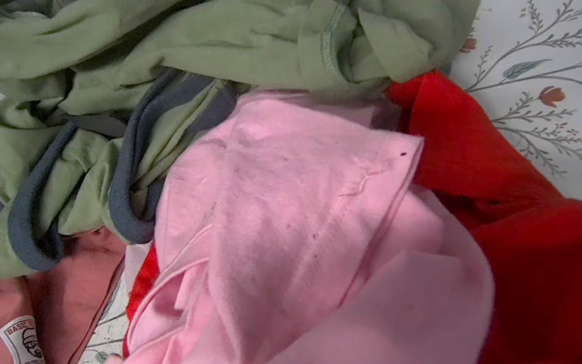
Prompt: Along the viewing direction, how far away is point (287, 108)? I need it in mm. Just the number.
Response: 196

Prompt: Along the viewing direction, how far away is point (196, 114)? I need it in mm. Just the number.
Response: 290

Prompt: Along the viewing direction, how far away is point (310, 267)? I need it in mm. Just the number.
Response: 163

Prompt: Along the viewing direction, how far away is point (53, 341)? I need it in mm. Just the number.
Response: 316

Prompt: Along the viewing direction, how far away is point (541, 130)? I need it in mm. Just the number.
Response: 268

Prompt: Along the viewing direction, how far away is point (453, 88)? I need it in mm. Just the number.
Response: 259

